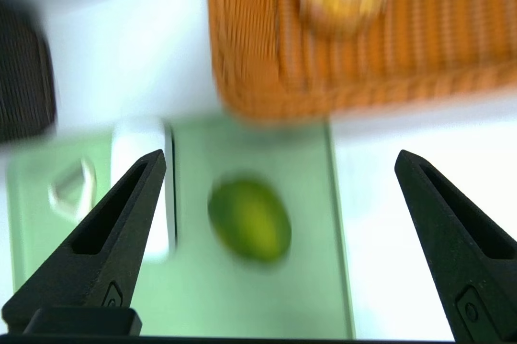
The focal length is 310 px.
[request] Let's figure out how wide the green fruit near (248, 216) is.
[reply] 61 millimetres.
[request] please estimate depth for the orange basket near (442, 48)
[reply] 267 millimetres.
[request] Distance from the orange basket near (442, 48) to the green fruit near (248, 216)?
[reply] 222 millimetres.
